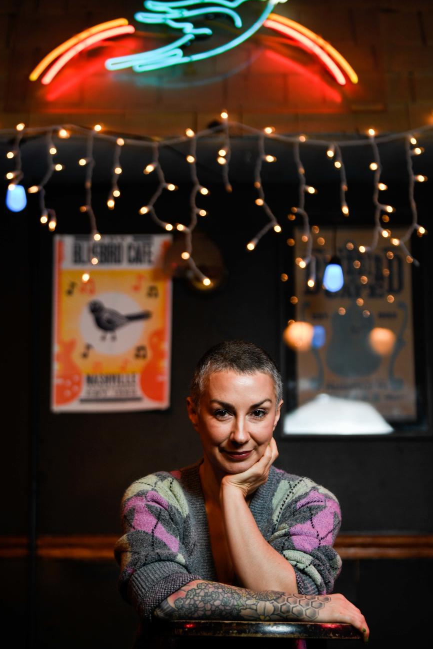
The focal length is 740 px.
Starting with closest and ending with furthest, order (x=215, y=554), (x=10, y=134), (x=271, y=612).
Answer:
(x=271, y=612) < (x=215, y=554) < (x=10, y=134)

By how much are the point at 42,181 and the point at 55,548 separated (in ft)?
7.00

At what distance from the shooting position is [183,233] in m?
4.36

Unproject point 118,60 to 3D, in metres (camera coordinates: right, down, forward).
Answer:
(-0.52, -1.39, 3.88)

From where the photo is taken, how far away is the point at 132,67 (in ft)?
12.9

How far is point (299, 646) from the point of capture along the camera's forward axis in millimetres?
2019

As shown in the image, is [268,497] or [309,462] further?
[309,462]

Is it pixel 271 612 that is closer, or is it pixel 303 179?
pixel 271 612

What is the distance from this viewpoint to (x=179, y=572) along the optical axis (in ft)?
6.09

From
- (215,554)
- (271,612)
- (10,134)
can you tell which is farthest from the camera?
(10,134)

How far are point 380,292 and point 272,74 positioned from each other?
1379 millimetres

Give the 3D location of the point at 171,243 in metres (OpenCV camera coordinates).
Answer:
(-0.27, -0.48, 4.37)

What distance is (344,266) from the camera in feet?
14.2

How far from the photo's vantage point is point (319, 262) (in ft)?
14.2

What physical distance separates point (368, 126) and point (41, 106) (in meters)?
1.69

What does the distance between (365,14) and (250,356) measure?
266cm

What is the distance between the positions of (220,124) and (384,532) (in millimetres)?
2384

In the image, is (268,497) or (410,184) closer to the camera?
(268,497)

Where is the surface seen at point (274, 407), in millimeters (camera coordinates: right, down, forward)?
(170, 244, 2140)

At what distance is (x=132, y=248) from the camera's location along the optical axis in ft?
14.4

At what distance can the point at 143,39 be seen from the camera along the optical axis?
3925 mm

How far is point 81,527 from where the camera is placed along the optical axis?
415 centimetres

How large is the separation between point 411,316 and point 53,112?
2291 millimetres
